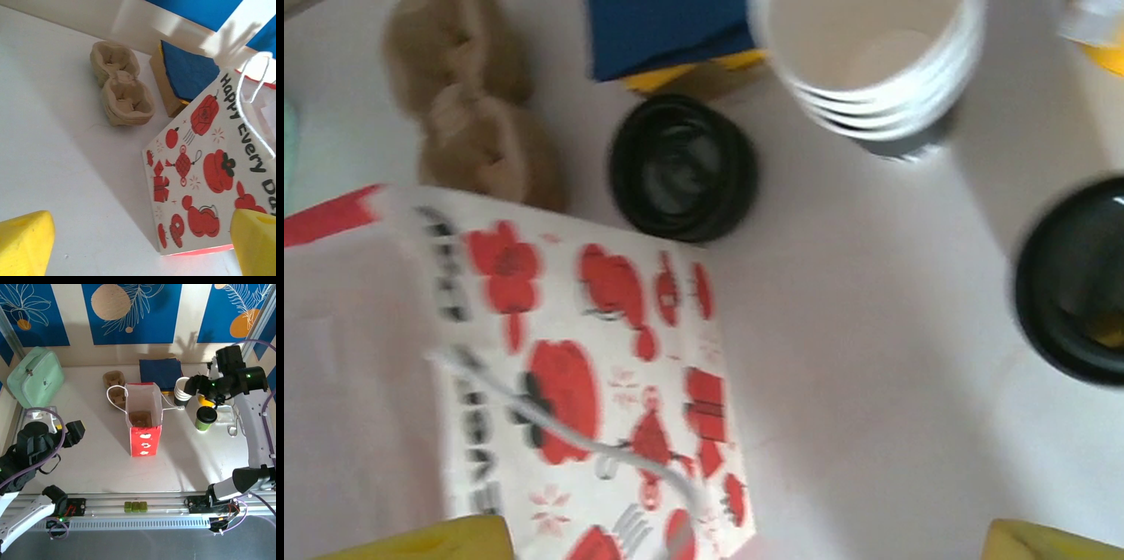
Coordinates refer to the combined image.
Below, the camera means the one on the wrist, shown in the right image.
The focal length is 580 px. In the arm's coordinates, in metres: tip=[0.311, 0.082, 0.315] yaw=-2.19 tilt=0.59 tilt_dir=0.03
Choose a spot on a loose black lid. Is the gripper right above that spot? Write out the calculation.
Loose black lid: pixel (682, 168)
Going straight down, the gripper lands at: (922, 386)
Error right in the image ≈ -0.147 m
Error up in the image ≈ 0.143 m
Image right, in the arm's axes = (cos(yaw), sin(yaw)) = (cos(-2.19), sin(-2.19)) = (-0.580, -0.814)
Image up, in the arm's axes = (-sin(yaw), cos(yaw)) = (0.814, -0.580)
Move = error right * image right + error up * image up = -0.147 * (-0.580, -0.814) + 0.143 * (0.814, -0.580) = (0.202, 0.037) m
Target = tip + move = (0.311, 0.082) + (0.202, 0.037) = (0.513, 0.119) m
Length of the move = sqrt(0.202^2 + 0.037^2) = 0.205 m
Lined up (within 0.02 m)? 0.205 >= 0.02, so no
